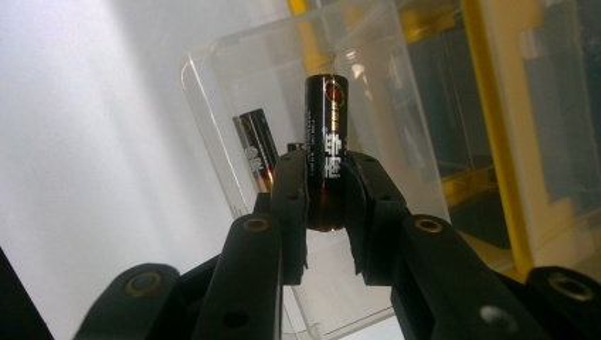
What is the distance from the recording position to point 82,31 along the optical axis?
0.258 metres

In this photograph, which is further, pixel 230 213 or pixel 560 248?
pixel 230 213

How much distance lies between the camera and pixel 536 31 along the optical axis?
0.101 m

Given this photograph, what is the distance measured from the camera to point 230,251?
0.063m

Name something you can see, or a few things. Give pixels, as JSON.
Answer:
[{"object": "pulled-out clear drawer", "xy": [213, 91]}, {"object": "battery", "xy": [325, 145]}]

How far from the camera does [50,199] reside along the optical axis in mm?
270

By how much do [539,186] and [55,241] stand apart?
35.3cm

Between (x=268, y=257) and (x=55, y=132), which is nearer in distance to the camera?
(x=268, y=257)

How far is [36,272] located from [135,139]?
150 millimetres

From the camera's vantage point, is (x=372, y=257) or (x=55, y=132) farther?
(x=55, y=132)

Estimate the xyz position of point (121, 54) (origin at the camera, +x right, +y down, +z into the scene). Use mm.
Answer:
(-155, -100, 266)

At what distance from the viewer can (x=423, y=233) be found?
0.069 meters

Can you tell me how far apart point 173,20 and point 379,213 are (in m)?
0.275

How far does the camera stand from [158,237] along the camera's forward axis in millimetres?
294

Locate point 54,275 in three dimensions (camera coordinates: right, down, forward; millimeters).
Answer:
(-224, 97, 280)

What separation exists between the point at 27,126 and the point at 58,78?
4.9cm

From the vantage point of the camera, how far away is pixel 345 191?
9.5cm

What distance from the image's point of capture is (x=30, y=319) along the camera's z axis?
285 millimetres
